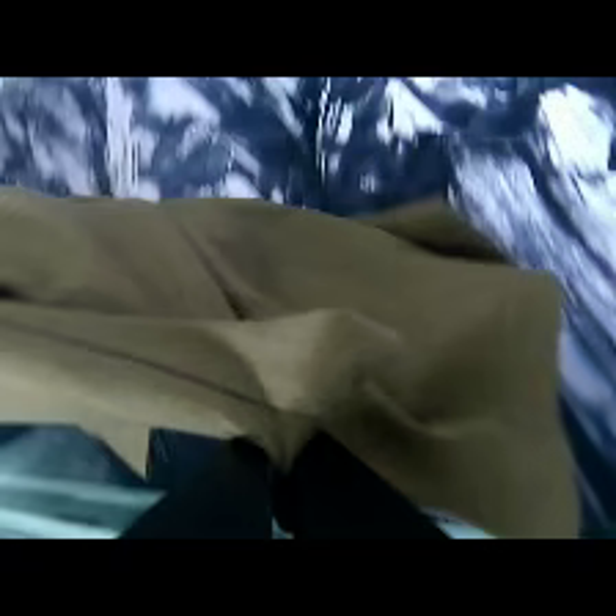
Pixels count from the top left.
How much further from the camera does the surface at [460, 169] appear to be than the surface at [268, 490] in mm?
161
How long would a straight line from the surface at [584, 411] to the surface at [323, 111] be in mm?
181
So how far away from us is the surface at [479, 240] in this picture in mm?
276
